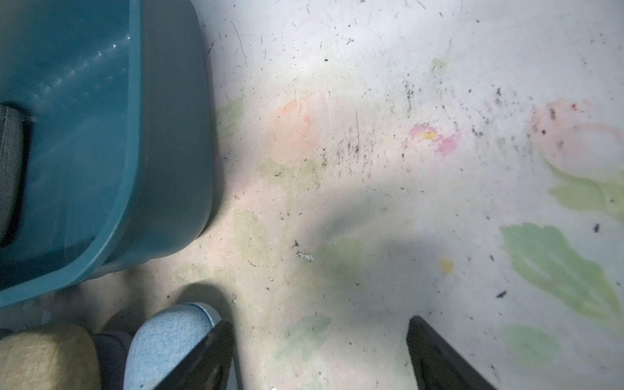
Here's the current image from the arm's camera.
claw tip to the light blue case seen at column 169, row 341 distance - 9.5 centimetres
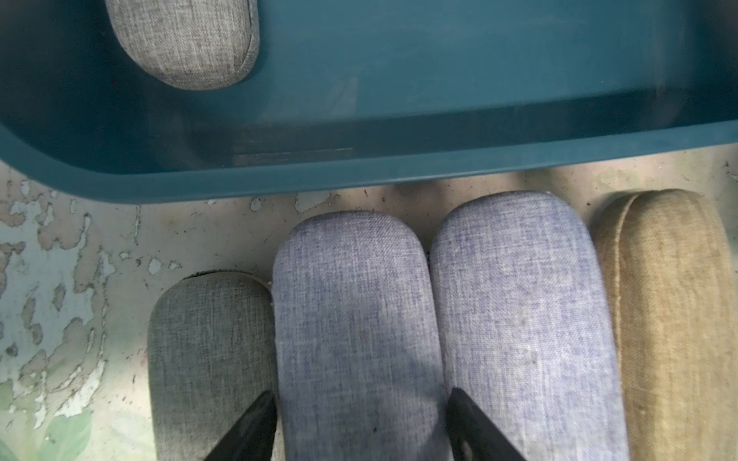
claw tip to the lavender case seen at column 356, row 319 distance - 2.6 centimetres
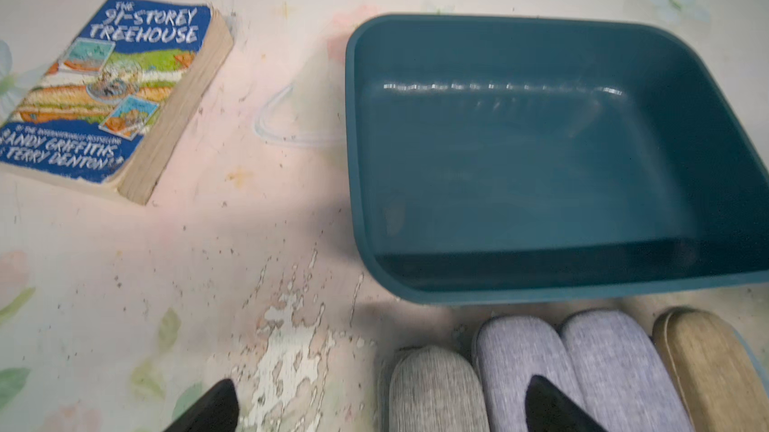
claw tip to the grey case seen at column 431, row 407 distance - 10.2 centimetres
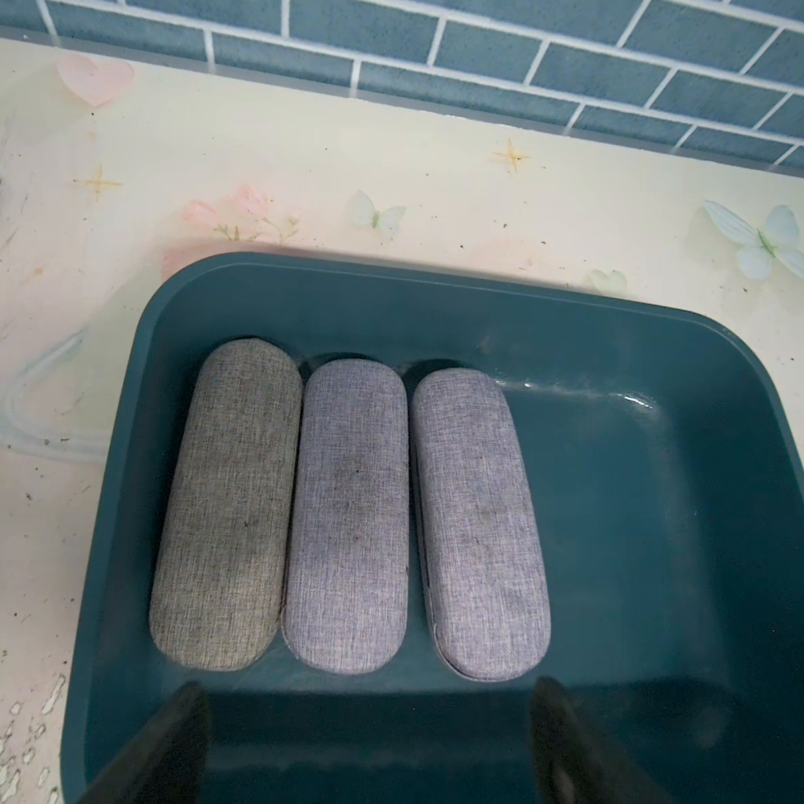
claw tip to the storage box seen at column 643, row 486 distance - 27.7 centimetres
